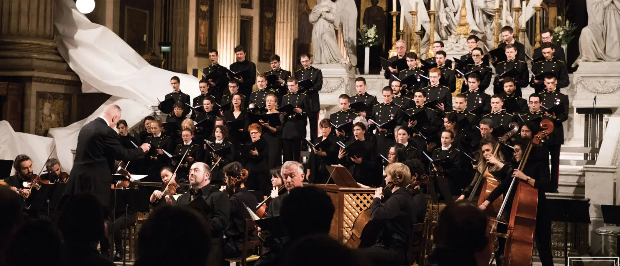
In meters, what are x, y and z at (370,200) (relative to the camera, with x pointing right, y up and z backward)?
(0.52, -0.58, -6.45)

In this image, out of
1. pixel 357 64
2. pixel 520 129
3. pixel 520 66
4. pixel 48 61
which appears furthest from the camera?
pixel 357 64

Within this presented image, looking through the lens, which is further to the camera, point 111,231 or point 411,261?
point 111,231

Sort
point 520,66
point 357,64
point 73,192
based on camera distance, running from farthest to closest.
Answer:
point 357,64
point 520,66
point 73,192

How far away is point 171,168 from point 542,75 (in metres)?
4.33

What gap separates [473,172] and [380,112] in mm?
1463

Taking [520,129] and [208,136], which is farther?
[208,136]

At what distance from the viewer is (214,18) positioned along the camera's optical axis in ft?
56.5

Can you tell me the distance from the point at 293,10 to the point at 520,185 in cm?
1191

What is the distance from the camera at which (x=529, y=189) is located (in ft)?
19.5

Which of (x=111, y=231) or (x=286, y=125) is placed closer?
(x=111, y=231)

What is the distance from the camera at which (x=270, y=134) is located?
9.09 meters

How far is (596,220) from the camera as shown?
7.77 metres

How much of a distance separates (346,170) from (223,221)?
5.02ft

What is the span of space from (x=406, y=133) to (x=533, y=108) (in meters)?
1.37

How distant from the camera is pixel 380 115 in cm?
880

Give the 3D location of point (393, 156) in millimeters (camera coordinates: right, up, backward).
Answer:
(802, -226, -7172)

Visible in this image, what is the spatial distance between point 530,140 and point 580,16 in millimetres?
10441

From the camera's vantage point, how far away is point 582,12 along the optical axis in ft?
51.4

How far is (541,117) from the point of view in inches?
307

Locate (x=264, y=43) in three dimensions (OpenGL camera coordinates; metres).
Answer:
(-1.11, 2.15, -17.95)

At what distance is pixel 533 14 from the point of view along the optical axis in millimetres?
12617

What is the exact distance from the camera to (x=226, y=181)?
6027mm
